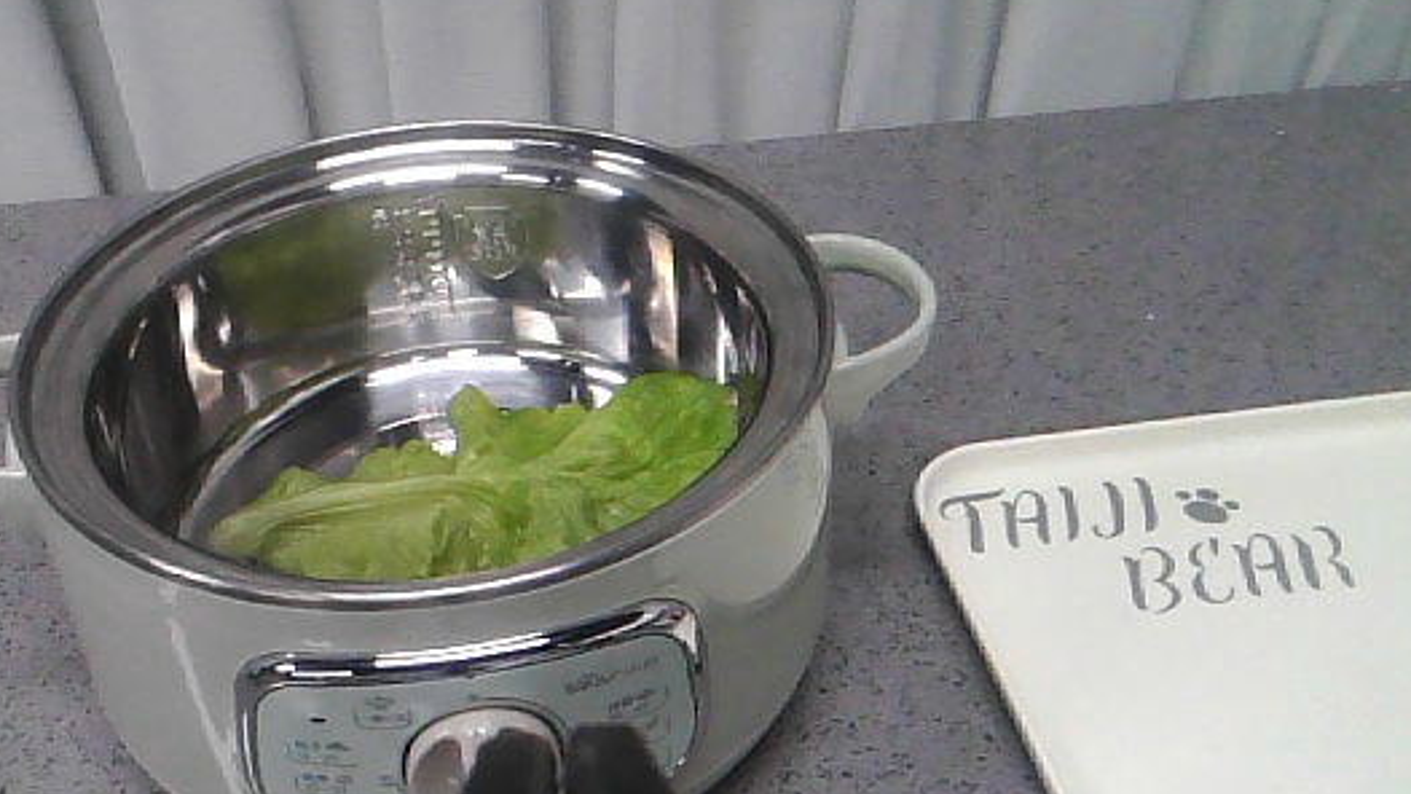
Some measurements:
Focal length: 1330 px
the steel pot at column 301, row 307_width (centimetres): 24.9
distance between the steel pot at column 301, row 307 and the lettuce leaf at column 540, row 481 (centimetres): 12.1
